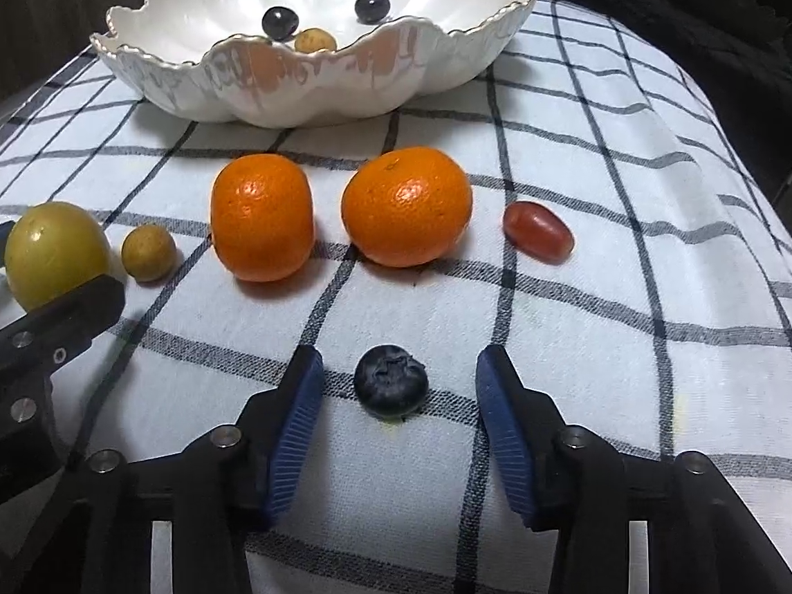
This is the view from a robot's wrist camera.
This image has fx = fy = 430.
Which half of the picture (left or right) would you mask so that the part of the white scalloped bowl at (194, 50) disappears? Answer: left
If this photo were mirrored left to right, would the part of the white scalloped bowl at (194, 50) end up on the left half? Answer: no
